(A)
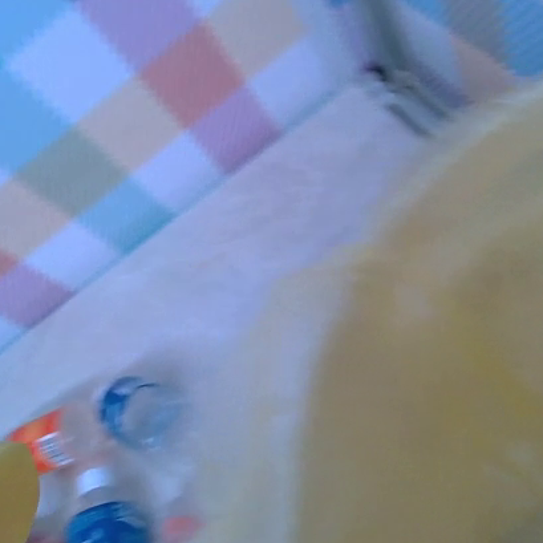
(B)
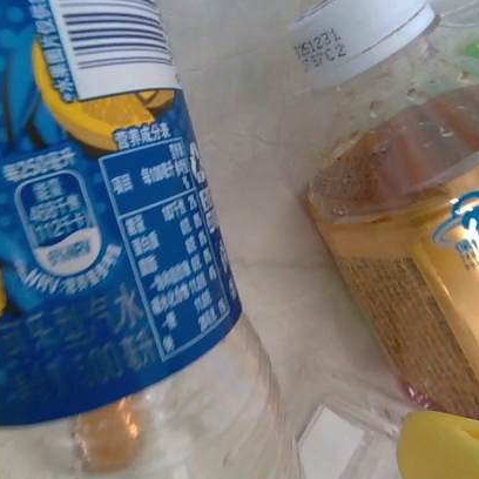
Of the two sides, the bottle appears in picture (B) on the left.
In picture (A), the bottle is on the left.
